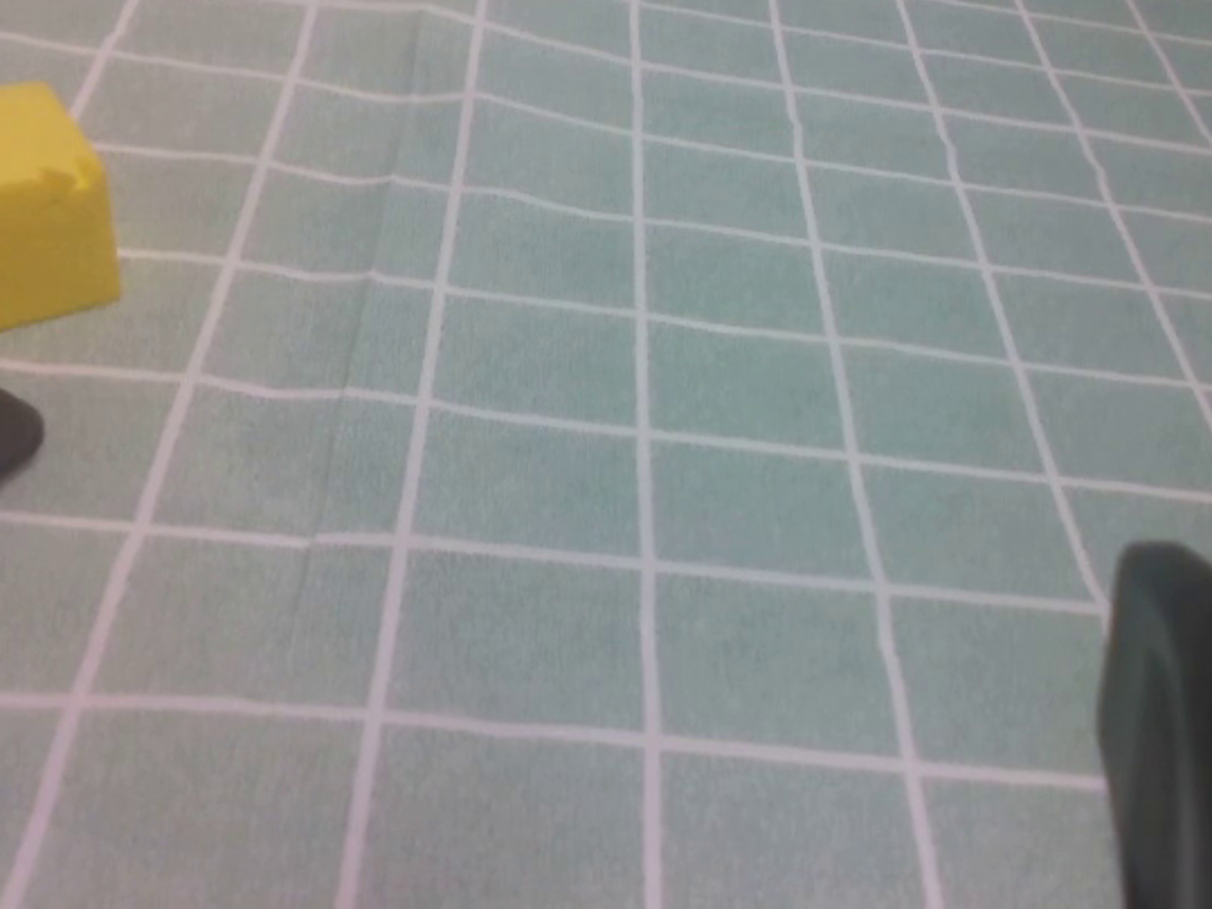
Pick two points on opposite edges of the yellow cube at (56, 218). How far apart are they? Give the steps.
Actual span ≈ 5.0 cm
Edge pixels: (56, 95), (56, 318)
Span in the image = 318 - 95 = 223 px
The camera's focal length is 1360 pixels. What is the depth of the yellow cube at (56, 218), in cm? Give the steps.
Distance = focal length × actual span / span in the image = 1360 × 5.0 / 223 = 30.5 cm
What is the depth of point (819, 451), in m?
0.332
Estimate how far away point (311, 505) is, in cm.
28.7
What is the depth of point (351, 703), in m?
0.254
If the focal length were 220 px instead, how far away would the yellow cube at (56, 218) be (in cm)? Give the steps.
Distance = focal length × actual span / span in the image = 220 × 5.0 / 223 = 4.9 cm
